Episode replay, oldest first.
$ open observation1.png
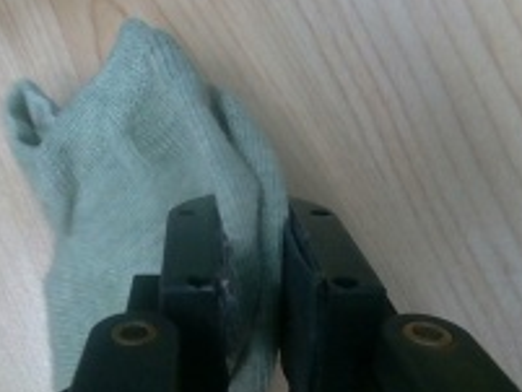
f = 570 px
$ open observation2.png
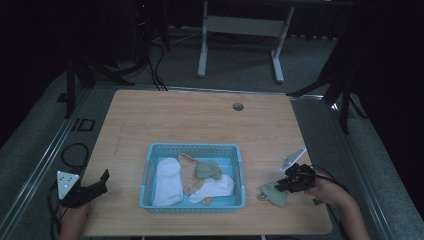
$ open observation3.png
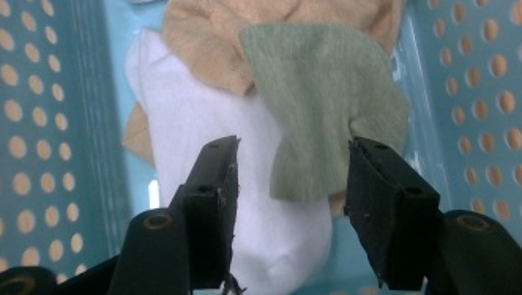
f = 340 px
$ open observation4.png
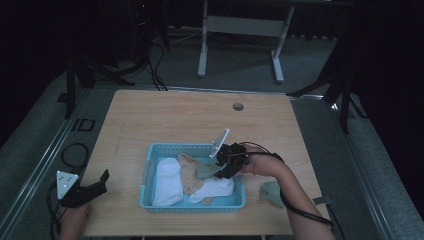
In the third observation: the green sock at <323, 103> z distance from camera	15.7 centimeters
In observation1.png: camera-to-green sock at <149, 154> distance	12.0 centimeters
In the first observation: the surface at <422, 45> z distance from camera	15.1 centimeters
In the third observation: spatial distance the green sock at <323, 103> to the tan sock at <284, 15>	5.4 centimeters
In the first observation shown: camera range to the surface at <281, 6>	15.1 centimeters
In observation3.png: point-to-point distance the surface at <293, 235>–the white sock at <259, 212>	2.0 centimeters
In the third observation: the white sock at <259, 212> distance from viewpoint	16.4 centimeters
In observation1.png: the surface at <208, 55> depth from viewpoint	14.9 centimeters
